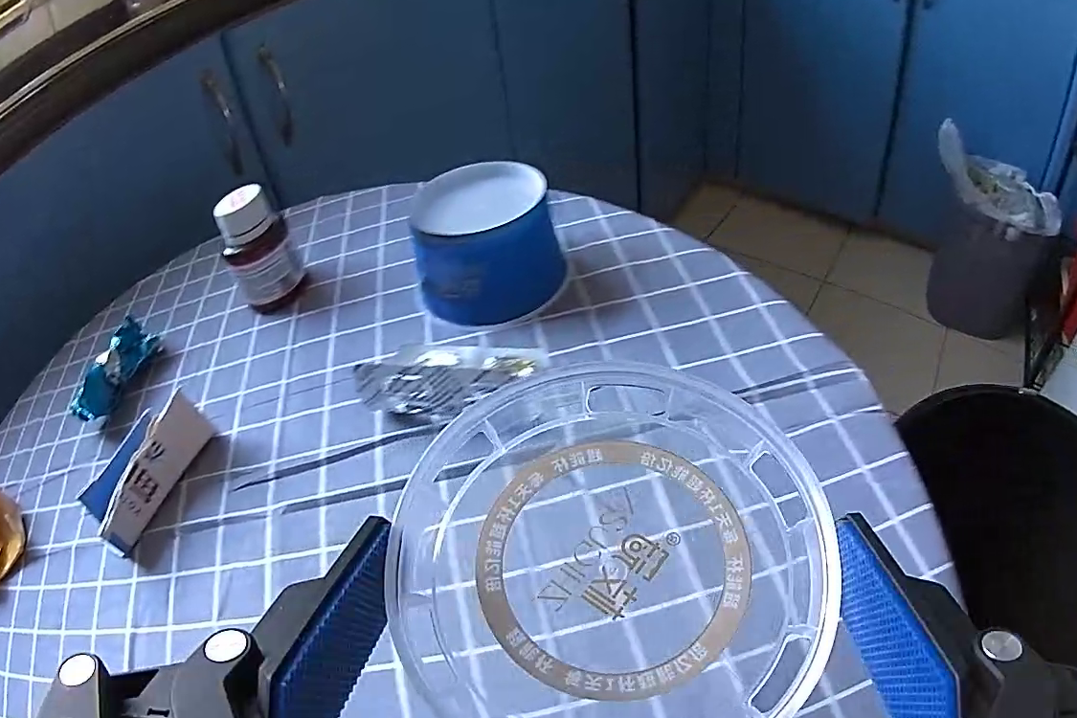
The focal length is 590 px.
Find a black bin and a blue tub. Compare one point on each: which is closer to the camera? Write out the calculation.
Black bin: at (1027, 517), depth ≈ 36.7 cm
Blue tub: at (486, 251), depth ≈ 26.3 cm
Depths: 26.3 < 36.7
Closer: blue tub
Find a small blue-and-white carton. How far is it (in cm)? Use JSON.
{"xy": [151, 479], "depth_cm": 21.1}
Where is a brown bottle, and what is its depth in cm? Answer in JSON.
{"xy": [262, 248], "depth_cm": 28.3}
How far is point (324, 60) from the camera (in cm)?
50.3
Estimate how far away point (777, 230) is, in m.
1.388
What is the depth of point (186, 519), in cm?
21.5
